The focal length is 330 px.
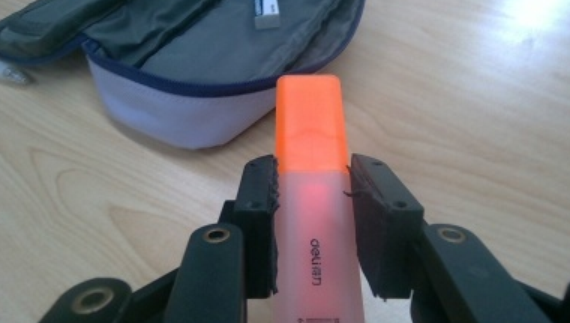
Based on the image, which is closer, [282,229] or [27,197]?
[282,229]

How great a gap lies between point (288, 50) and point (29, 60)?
0.170 metres

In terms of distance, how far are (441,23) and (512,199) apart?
0.501 feet

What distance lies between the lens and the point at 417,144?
18.7 cm

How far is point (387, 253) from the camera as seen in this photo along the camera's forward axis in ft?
0.245

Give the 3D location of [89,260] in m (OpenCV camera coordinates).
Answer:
(-0.094, 0.047, 0.154)

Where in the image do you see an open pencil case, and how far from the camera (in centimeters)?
(215,66), 21.5 centimeters

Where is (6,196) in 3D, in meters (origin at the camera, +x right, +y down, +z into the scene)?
(-0.152, 0.019, 0.175)

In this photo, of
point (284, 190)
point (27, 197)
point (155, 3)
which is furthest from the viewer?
point (155, 3)

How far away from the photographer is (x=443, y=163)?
0.180 m

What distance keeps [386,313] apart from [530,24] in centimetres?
24.9

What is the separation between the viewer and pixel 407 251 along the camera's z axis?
0.244 ft

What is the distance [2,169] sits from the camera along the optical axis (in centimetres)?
18.6

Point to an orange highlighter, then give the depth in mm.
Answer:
[312, 179], 93 mm

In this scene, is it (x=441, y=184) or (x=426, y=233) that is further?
(x=441, y=184)

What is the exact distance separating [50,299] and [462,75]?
0.870 feet

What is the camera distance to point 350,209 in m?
0.091

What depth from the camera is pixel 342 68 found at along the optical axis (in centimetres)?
22.6

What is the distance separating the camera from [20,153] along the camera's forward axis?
191 millimetres
